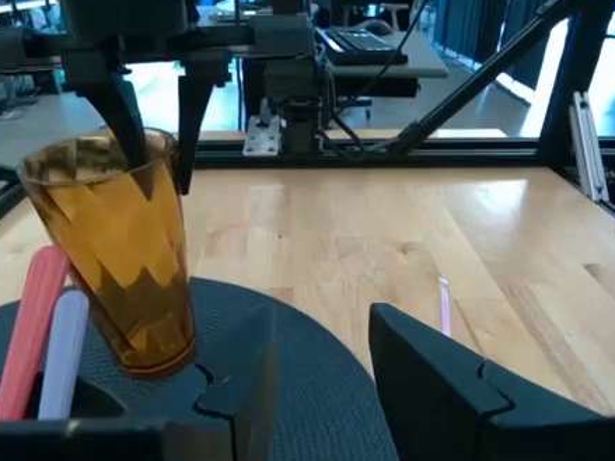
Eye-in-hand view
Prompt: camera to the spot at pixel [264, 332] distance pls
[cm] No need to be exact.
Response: Somewhere near 9 centimetres.

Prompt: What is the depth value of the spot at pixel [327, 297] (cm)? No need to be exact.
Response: I'd estimate 40 centimetres.

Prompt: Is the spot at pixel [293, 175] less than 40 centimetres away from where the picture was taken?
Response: No

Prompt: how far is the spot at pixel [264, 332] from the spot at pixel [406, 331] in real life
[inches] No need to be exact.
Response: About 1 inch.

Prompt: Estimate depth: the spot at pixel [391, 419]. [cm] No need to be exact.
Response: The camera is 9 centimetres from the spot at pixel [391, 419].

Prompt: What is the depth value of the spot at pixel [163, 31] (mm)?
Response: The spot at pixel [163, 31] sits about 213 millimetres away.

